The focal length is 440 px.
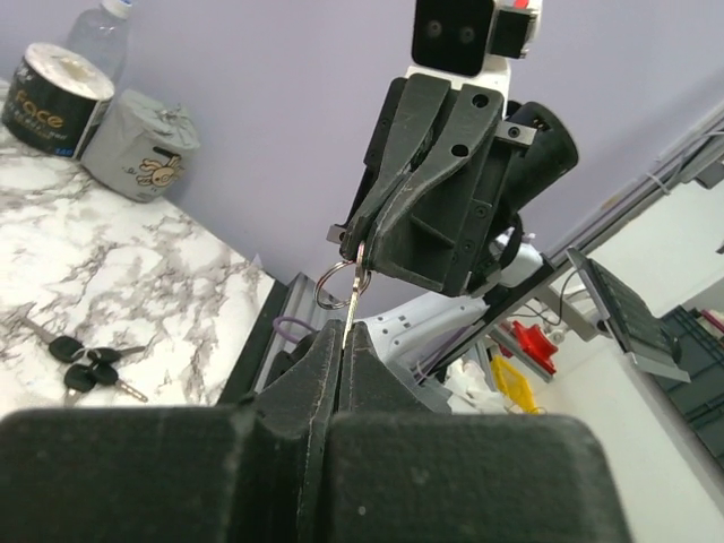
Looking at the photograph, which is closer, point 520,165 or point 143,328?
point 520,165

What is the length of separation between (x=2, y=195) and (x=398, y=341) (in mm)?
470

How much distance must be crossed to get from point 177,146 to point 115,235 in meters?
0.143

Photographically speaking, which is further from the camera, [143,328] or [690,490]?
[690,490]

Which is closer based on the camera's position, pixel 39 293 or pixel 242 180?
pixel 39 293

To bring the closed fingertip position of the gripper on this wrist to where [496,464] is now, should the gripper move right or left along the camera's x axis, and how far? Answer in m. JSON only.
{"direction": "right", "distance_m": 0.016}

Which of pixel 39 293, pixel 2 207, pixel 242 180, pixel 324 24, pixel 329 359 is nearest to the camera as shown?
pixel 329 359

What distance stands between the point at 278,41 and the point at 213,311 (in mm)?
389

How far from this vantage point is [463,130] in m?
0.204

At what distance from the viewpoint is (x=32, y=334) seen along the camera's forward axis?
40.7cm

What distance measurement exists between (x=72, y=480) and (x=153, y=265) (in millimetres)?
600

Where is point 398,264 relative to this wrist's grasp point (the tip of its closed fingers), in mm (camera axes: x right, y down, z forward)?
(20, -24, 28)

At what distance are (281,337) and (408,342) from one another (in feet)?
0.737

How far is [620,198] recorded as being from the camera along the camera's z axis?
66.7cm

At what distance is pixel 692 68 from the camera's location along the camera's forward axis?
1.931 feet

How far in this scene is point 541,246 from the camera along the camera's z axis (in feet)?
2.374

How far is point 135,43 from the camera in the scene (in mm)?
633

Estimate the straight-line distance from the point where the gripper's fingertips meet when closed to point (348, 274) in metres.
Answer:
0.648

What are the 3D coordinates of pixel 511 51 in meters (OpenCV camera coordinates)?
(0.078, -0.120, 0.233)

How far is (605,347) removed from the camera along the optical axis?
107.99 inches

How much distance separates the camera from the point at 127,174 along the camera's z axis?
59.6cm

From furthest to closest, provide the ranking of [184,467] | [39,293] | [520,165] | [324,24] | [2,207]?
[324,24] > [2,207] > [39,293] > [520,165] > [184,467]

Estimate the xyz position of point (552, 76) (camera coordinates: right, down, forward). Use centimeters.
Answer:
(25.8, -27.6, 60.5)

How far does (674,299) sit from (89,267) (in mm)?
2980

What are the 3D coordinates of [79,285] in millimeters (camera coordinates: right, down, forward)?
(-310, 10, 478)

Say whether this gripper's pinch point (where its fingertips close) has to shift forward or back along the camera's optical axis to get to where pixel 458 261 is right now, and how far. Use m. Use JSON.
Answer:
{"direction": "forward", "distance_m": 0.070}

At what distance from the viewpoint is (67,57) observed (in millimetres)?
563
